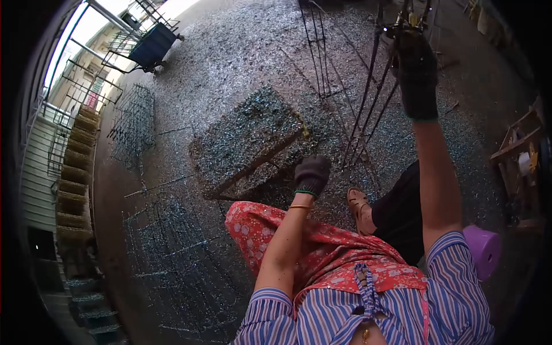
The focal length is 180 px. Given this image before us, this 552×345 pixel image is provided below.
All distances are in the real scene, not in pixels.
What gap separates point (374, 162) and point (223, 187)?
680 mm

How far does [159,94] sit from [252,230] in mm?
1920

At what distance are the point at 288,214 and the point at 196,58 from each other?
1.826m

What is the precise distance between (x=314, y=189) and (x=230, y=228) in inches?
9.81

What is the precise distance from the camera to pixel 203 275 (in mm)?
765

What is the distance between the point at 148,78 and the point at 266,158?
2585 mm

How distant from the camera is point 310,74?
0.933 metres

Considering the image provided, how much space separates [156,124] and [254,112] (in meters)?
1.269

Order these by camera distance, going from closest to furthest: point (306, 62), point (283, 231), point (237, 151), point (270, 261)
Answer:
point (270, 261) → point (283, 231) → point (237, 151) → point (306, 62)

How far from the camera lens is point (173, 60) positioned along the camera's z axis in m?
1.518

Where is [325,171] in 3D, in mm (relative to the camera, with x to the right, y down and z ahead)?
(121, -5, 474)

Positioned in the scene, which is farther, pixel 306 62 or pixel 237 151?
pixel 306 62

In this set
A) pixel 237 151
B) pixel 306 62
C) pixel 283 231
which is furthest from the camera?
pixel 306 62

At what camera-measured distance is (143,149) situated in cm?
126.3

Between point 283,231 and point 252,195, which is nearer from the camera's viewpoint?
point 283,231

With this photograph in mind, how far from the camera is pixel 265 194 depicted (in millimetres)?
856

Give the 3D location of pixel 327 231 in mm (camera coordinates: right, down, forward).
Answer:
(125, 157, 448)

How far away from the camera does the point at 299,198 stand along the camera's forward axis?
1.439 ft

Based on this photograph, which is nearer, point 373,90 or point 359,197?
point 359,197

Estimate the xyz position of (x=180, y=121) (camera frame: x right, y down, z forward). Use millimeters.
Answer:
(-808, -412, 1214)

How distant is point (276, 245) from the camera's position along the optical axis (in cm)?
34.1

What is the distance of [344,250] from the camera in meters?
0.378

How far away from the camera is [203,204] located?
38.79 inches
